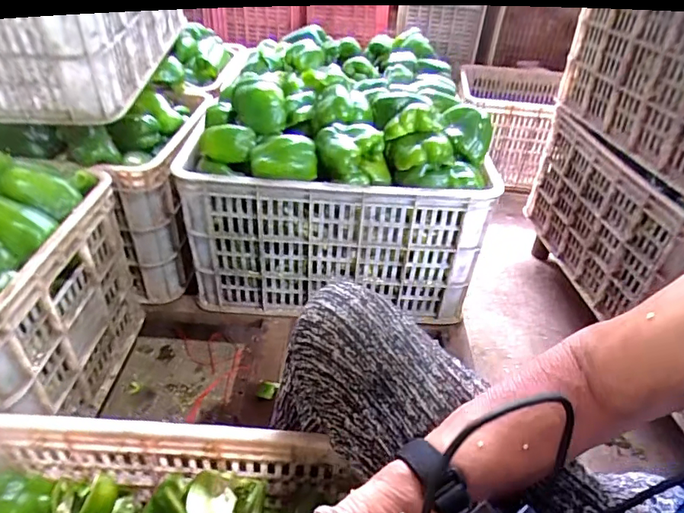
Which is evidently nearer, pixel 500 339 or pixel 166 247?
pixel 166 247

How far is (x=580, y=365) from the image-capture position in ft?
1.100

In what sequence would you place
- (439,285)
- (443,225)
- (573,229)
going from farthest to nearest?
(573,229) → (439,285) → (443,225)

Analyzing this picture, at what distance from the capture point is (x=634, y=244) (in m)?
0.837

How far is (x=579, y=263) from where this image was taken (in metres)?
1.003

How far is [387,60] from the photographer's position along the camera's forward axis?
104.5 centimetres

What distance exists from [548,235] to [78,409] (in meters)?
1.008

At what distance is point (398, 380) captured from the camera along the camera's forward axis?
376 mm

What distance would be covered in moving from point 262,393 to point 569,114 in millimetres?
870

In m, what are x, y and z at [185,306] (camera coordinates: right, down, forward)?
(-0.287, 0.092, 0.869)

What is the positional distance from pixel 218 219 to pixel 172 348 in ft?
1.107

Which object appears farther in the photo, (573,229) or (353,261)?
(573,229)

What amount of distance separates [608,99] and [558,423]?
80.1 centimetres

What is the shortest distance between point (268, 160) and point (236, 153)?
63 mm

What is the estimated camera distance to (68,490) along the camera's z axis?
0.534 metres

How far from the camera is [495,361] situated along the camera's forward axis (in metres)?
0.974

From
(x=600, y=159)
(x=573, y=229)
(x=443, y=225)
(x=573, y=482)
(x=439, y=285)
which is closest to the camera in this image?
(x=573, y=482)

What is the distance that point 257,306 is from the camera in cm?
87.0

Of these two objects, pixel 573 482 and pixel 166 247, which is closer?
pixel 573 482

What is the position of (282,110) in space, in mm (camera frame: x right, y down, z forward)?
(-94, -230, 747)

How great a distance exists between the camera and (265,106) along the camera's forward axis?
751 millimetres

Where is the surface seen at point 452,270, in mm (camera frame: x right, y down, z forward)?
(189, 24, 812)

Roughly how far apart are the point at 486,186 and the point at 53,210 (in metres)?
0.604
